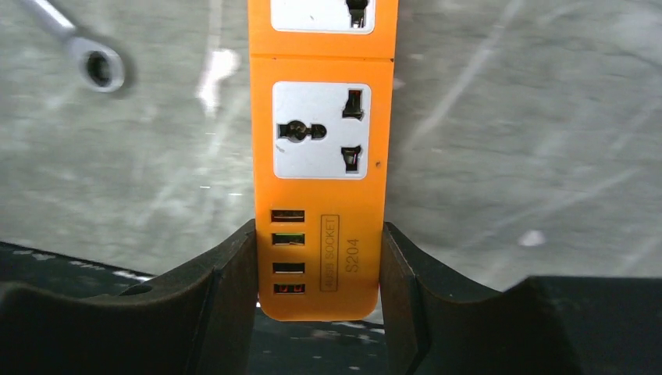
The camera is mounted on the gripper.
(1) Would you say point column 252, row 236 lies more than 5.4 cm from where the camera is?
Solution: Yes
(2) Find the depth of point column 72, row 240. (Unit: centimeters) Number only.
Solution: 20.2
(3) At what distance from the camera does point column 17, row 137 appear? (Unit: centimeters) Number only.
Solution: 18.2
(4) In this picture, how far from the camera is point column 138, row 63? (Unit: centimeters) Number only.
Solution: 16.2
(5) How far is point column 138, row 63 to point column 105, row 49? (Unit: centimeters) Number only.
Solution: 1.6
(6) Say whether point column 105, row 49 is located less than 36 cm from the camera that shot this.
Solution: Yes
